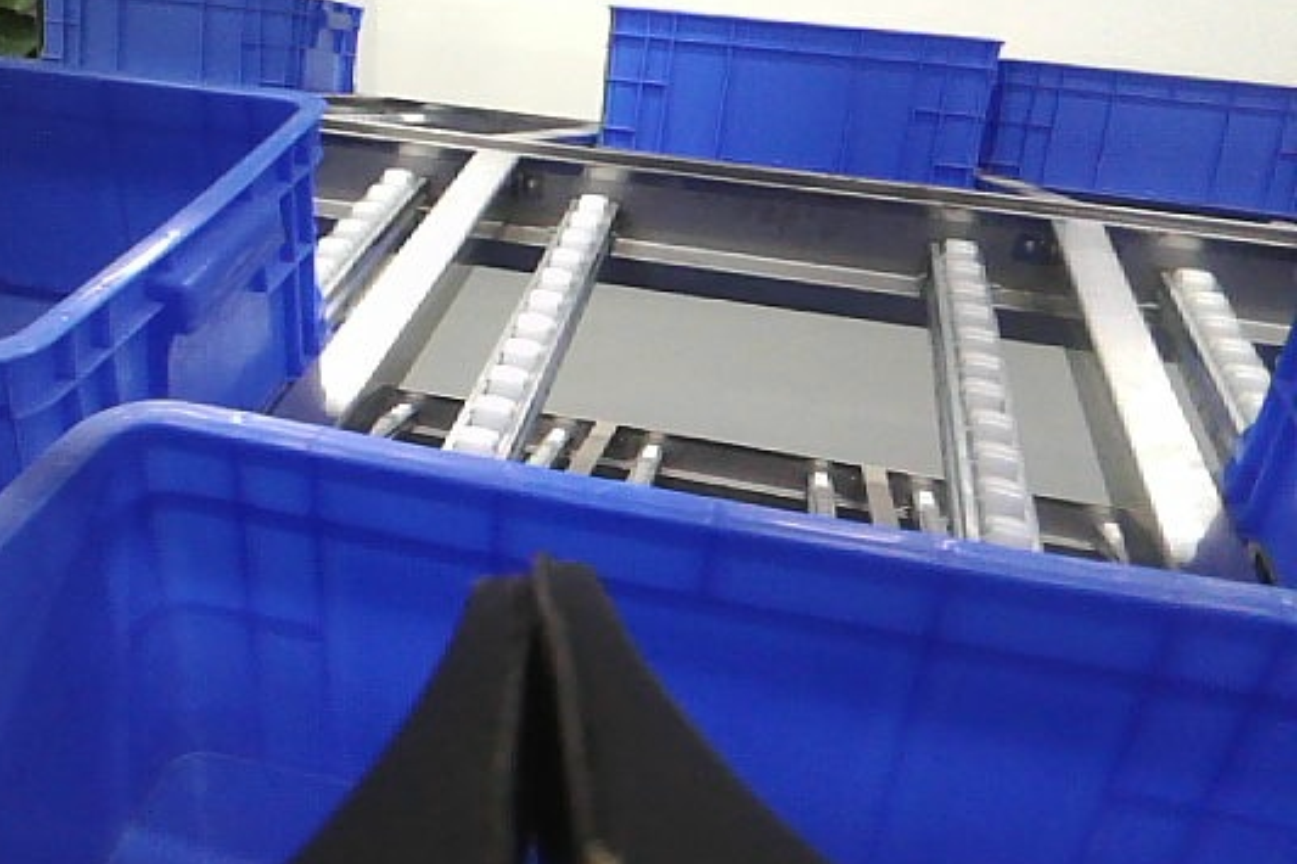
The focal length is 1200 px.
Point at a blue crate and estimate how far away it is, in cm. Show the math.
Position in the image: (110, 23)
Edges: (45, 17), (355, 48)
Size in the image = √((355 − 45)² + (48 − 17)²) = 312 px
True size ≈ 48.1 cm
Distance from the camera = focal length × true size ÷ size in the image = 1200 × 48.1 ÷ 312 = 185.0 cm
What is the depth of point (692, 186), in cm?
104.6
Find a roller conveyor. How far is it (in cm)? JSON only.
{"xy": [1127, 290], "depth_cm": 90.1}
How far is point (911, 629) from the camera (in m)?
0.377
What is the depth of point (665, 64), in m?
1.416
